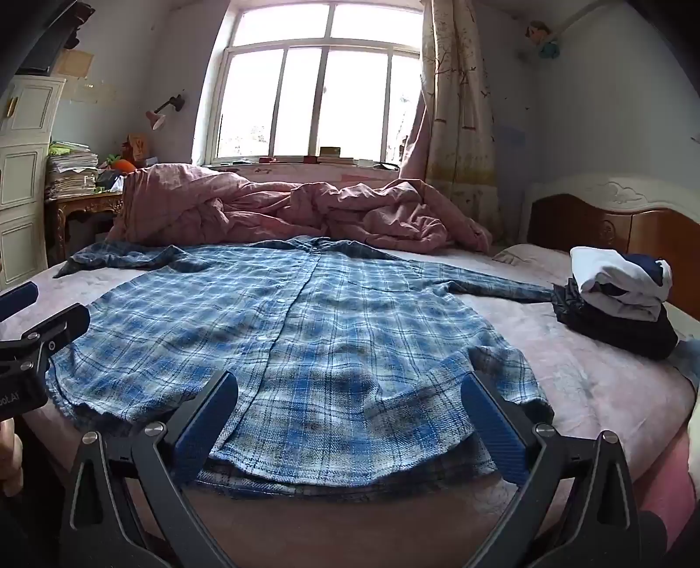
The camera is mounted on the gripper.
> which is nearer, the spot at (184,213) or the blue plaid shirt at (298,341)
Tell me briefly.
Closer: the blue plaid shirt at (298,341)
